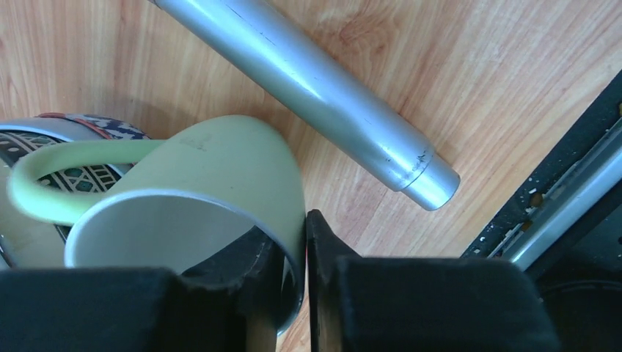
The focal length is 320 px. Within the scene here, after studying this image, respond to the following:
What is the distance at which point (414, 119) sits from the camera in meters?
0.166

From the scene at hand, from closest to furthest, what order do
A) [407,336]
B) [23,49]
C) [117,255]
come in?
[407,336], [117,255], [23,49]

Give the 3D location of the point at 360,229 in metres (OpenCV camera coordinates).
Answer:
(0.034, 0.036, 0.205)

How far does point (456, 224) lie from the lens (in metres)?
0.182

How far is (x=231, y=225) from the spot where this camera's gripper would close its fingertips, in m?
0.043

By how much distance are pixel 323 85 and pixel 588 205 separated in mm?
146

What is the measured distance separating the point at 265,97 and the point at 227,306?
15.4 cm

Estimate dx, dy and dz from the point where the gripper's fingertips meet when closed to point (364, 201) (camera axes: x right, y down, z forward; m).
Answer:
(0.041, -0.001, 0.046)

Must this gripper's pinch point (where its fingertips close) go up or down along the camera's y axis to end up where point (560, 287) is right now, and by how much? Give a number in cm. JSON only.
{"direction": "down", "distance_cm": 4.1}

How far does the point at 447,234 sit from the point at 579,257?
64mm

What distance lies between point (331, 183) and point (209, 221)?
0.076 m

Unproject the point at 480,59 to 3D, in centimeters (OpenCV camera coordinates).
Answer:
(8.1, -5.4, 14.5)

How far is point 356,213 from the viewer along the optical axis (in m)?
0.201

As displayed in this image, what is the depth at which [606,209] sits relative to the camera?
0.153 m

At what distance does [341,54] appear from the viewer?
0.165 metres

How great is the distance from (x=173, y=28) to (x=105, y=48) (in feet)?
0.197

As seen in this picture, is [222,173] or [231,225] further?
[231,225]

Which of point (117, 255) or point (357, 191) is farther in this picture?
point (357, 191)

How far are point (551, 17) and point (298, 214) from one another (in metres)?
0.135

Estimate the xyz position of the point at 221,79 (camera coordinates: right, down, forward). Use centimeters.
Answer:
(-5.3, -5.8, 19.3)

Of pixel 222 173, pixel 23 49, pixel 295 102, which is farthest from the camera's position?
pixel 23 49

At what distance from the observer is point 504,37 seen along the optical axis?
139 millimetres

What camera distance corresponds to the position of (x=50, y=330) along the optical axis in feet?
0.097

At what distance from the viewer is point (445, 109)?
0.159m

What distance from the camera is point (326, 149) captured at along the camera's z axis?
190 millimetres

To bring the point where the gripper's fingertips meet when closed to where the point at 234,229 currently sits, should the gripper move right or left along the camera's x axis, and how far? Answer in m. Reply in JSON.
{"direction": "left", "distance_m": 0.034}

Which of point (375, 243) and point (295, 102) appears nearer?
point (295, 102)
